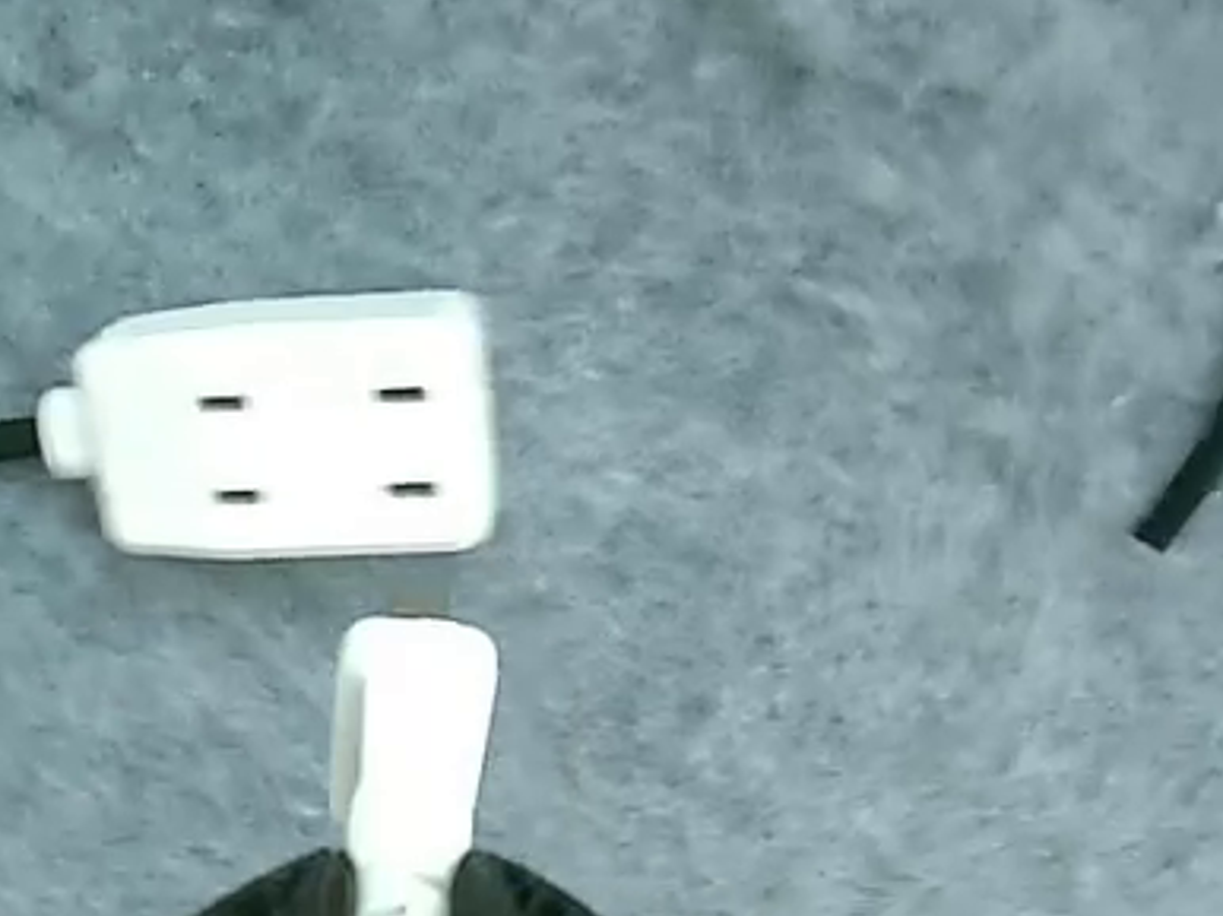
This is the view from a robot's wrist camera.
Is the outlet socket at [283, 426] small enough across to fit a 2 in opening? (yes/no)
yes

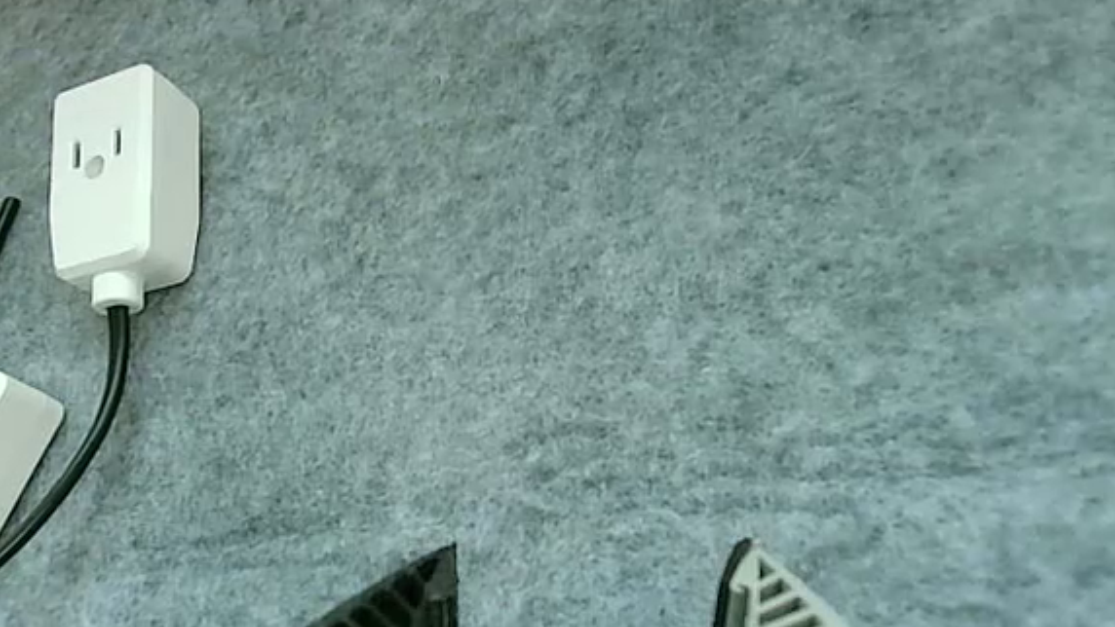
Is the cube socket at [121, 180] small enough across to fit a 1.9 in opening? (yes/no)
yes

